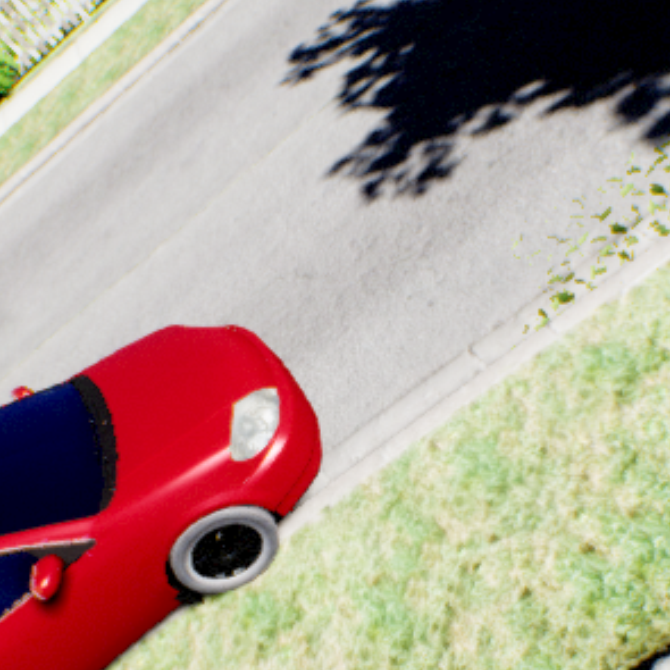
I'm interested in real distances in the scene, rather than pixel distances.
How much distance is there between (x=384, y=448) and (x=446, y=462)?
492mm

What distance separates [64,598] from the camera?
418 cm

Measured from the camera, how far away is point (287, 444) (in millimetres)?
4479

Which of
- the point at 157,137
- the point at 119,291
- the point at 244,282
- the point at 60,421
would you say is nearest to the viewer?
the point at 60,421

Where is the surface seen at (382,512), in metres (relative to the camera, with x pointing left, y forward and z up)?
(-0.30, 4.50, -1.14)

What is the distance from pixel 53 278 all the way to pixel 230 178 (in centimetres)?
271

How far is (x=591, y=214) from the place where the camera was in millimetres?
5312

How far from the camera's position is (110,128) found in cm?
1125

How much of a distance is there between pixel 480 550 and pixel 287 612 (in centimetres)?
133

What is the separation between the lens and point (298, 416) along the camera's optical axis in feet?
15.3

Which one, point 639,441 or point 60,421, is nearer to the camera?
point 639,441

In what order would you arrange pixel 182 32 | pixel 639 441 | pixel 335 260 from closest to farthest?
1. pixel 639 441
2. pixel 335 260
3. pixel 182 32

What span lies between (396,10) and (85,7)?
30.1ft

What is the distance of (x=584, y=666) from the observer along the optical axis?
3.31m

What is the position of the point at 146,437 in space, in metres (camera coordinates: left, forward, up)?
(1.18, 4.54, -0.66)

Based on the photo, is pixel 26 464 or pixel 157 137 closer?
pixel 26 464

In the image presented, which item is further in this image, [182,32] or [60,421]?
[182,32]

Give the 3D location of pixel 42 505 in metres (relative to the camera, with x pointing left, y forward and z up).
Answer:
(1.76, 4.30, -1.03)

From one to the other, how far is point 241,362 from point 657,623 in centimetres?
295

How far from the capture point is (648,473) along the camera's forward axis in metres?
3.77

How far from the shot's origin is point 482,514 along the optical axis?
4126 millimetres

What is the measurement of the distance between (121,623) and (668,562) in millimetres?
3268

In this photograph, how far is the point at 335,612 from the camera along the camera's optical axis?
422 cm
